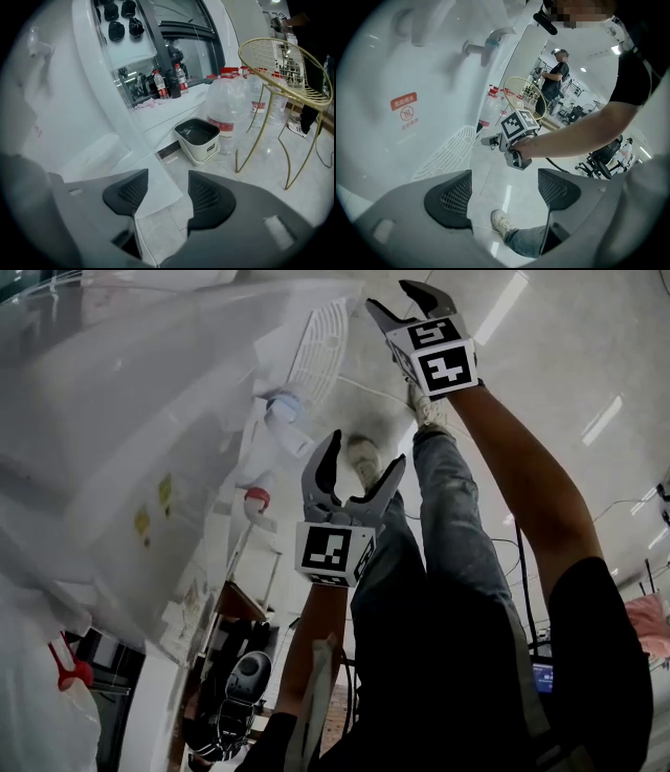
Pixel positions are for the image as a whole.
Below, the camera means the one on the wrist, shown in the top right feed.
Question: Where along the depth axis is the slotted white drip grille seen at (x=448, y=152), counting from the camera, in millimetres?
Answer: About 152 mm.

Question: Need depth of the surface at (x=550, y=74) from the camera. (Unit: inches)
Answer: About 39.3 in.

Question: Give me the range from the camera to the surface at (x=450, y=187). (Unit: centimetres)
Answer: About 4.8 cm.

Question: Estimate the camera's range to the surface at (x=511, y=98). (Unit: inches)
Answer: About 44.3 in.

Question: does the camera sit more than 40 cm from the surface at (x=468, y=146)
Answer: No.

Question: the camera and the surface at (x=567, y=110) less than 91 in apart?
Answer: No.

